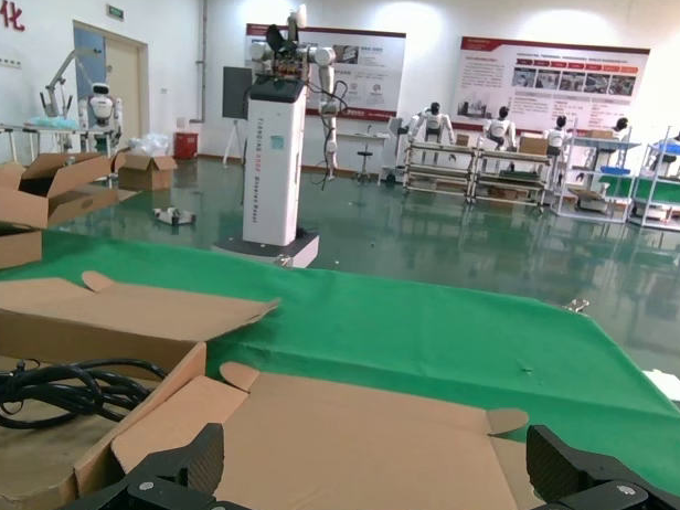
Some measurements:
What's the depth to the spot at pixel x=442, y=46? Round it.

6.1 metres

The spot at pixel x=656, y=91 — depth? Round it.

5.7 metres

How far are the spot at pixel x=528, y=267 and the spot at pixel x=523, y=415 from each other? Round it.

3.6 metres

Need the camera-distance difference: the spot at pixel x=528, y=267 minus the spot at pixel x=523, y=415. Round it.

3.3 metres

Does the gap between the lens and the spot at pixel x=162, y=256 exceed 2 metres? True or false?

false

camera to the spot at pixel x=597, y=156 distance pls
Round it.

5.4 metres

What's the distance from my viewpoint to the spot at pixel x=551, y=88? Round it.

5.9 metres

